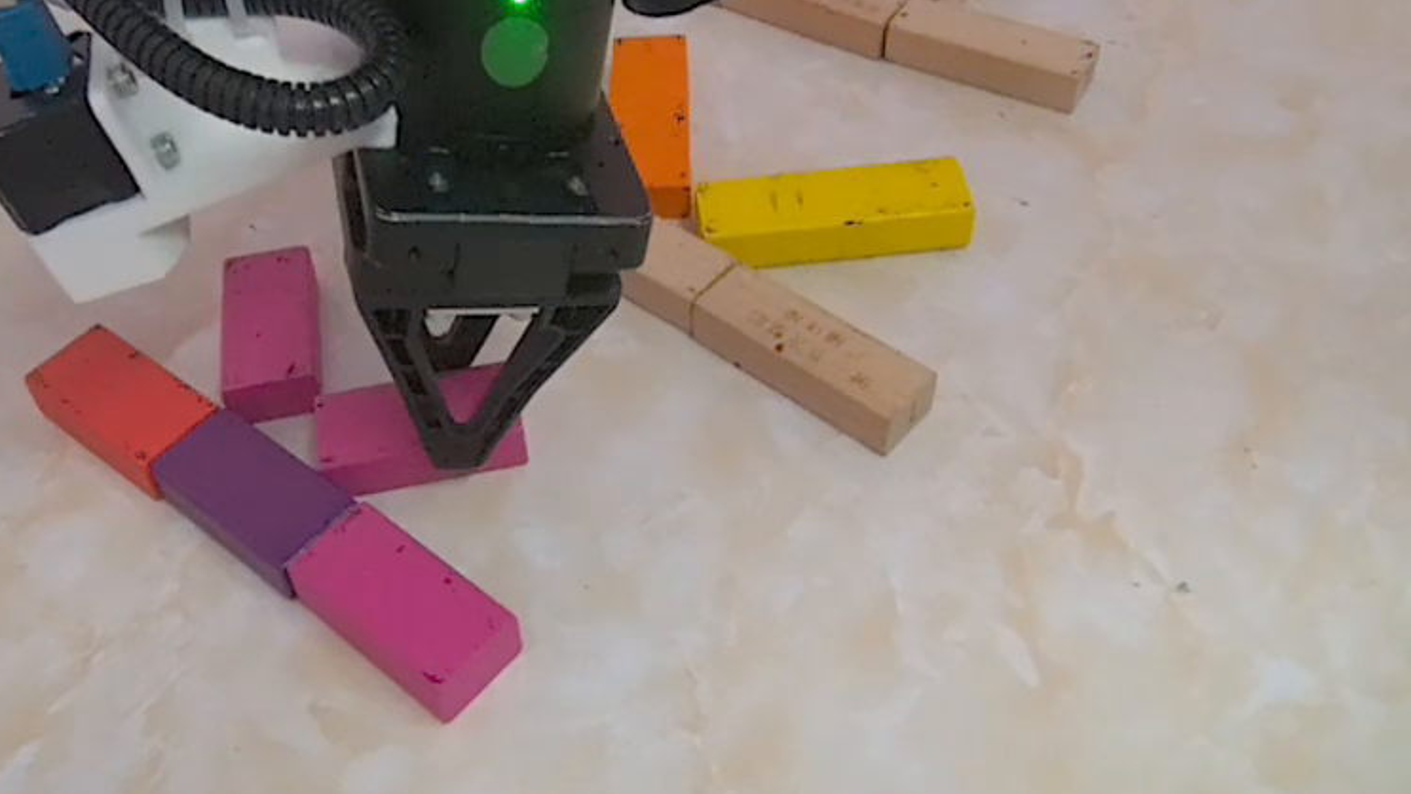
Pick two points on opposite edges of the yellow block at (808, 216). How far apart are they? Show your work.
True span ~ 9.2 cm
Edge pixels: (697, 227), (971, 201)
Span in pixels = sqrt((971 - 697)**2 + (227 - 201)**2) = 275 px
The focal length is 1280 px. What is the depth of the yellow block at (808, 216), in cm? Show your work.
Depth = focal length * true span / span in pixels = 1280 * 9.2 / 275 = 42.8 cm
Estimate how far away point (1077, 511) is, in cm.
36.1
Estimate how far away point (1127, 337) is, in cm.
40.2
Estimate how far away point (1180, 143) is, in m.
0.463
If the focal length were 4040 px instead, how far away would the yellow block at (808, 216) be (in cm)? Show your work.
Depth = focal length * true span / span in pixels = 4040 * 9.2 / 275 = 135.2 cm
